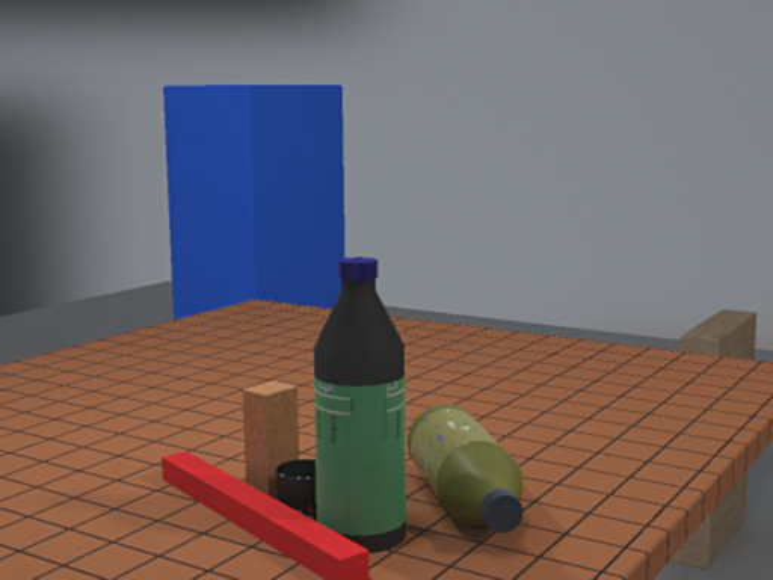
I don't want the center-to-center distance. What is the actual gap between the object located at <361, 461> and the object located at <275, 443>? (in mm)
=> Approximately 74 millimeters.
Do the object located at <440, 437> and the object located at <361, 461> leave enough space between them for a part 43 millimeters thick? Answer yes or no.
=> No.
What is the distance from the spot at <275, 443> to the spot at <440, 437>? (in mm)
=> Approximately 141 millimeters.
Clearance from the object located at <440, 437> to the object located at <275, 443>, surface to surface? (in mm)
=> Approximately 98 millimeters.
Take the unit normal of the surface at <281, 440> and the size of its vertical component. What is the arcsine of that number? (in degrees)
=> Approximately 0 deg.
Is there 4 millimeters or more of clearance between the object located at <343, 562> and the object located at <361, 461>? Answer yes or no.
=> Yes.
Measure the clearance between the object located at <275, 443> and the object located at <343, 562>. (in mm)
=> Approximately 17 millimeters.
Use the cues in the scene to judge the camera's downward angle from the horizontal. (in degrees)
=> Approximately 10 deg.
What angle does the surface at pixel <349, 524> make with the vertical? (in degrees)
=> Approximately 0 deg.
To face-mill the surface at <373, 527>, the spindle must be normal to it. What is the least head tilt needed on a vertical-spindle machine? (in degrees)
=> Approximately 90 deg.
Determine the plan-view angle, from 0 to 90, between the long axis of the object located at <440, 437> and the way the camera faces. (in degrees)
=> Approximately 12 deg.
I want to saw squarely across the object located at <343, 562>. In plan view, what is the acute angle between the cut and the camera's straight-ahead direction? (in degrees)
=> Approximately 52 deg.
